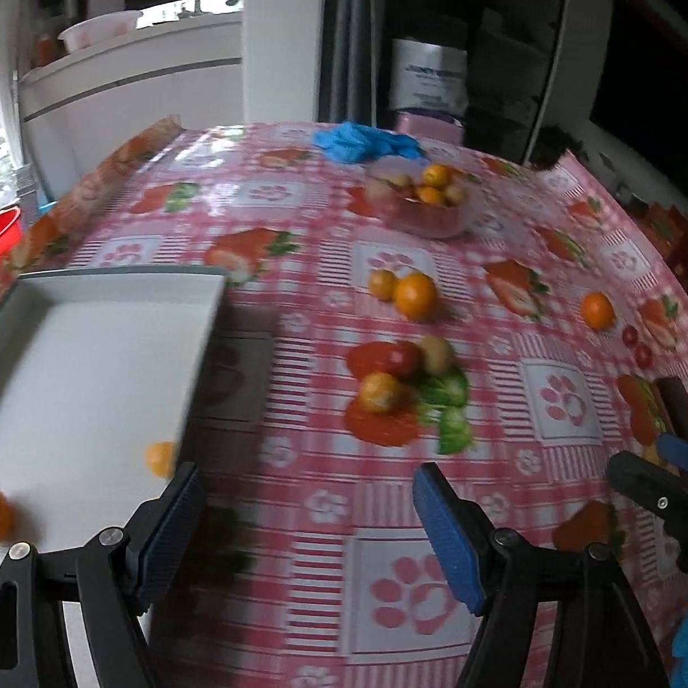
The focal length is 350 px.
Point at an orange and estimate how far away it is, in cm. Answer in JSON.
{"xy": [416, 297], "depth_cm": 21.9}
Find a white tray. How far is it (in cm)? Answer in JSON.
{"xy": [83, 368], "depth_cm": 20.4}
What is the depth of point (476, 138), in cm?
125.5
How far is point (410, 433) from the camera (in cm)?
19.2
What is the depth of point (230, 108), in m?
1.017
